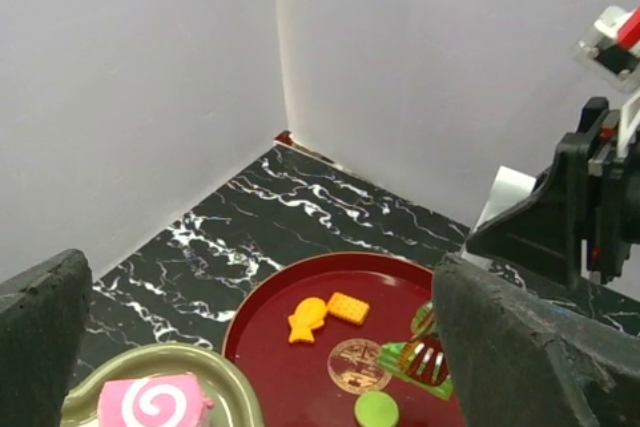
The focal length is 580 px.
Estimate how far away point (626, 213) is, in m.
0.324
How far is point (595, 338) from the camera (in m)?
0.089
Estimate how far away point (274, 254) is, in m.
0.776
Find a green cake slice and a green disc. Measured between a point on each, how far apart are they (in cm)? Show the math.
Green cake slice: pixel (390, 350), depth ≈ 55.5 cm
Green disc: pixel (375, 407), depth ≈ 58.8 cm
Offset across the image ≈ 6.8 cm
Depth offset = 58.8 − 55.5 = 3.3 cm
Distance = √(offset across the image² + depth offset²) = √(6.8² + 3.3²) = 7.6 cm
